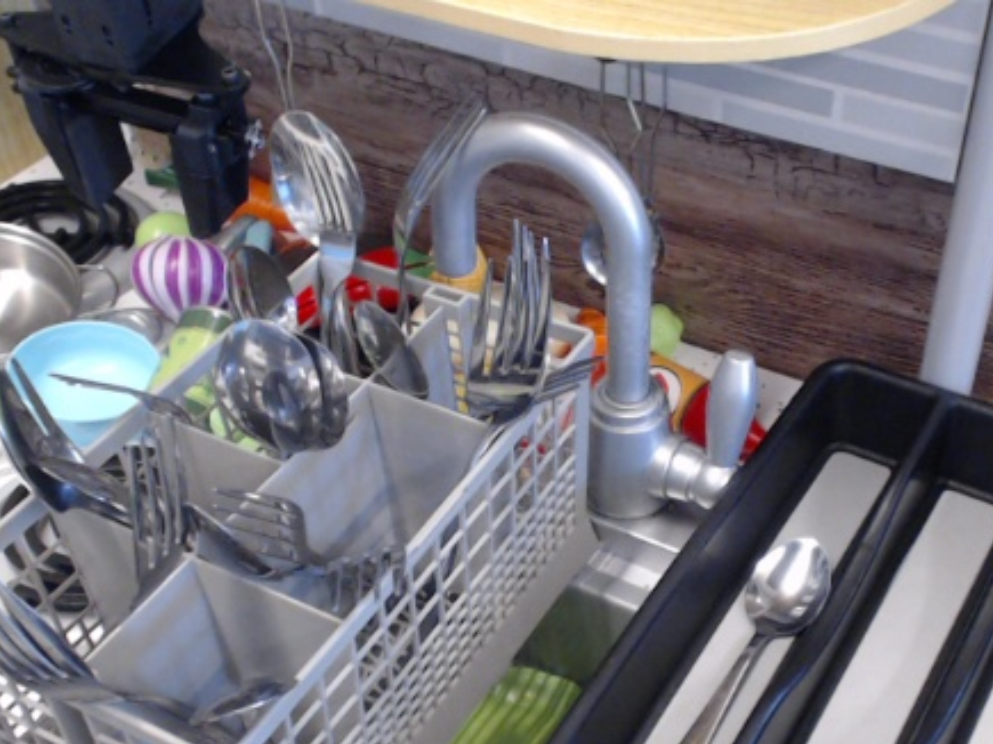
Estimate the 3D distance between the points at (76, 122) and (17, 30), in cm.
3.6
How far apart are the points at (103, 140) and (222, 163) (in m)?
0.065
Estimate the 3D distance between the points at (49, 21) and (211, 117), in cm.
7.3
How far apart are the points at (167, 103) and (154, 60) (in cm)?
1.8
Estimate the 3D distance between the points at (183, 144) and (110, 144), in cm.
6.6
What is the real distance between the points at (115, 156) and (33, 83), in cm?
4.6
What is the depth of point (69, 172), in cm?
52.2
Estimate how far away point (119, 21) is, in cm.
46.0
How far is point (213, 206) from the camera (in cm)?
50.7
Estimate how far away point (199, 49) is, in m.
0.485
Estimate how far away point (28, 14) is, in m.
0.497
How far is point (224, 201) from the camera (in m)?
0.523
